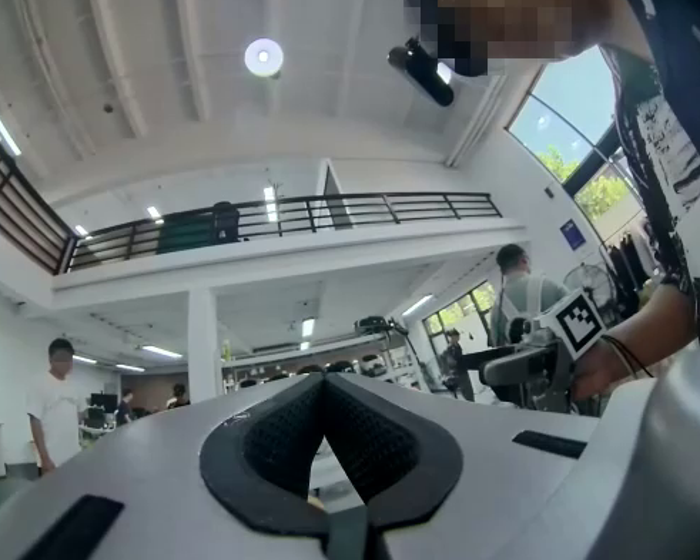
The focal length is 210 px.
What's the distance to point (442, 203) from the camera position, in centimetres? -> 376.8 centimetres
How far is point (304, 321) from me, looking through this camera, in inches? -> 153.0 inches
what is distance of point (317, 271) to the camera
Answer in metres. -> 2.378 metres
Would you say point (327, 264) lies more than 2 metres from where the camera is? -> yes
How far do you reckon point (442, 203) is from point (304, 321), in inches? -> 132.1 inches
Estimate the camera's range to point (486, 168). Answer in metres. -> 4.161 metres
